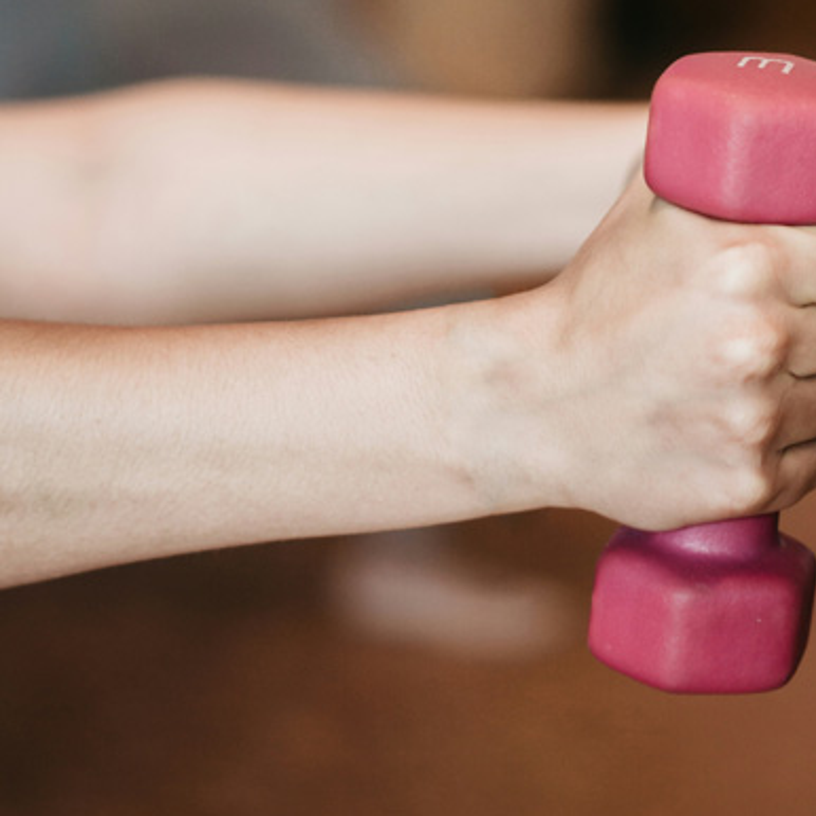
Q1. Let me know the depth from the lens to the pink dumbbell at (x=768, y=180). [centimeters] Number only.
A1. 60.4

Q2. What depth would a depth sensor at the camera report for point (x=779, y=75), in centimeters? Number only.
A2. 62.3

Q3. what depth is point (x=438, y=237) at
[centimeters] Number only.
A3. 89.1

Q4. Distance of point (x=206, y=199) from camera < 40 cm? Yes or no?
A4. no

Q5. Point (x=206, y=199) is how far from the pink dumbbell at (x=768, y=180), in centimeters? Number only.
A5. 33.8

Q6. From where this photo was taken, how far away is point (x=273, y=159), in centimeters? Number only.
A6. 88.7

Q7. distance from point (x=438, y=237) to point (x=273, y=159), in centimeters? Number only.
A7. 6.9

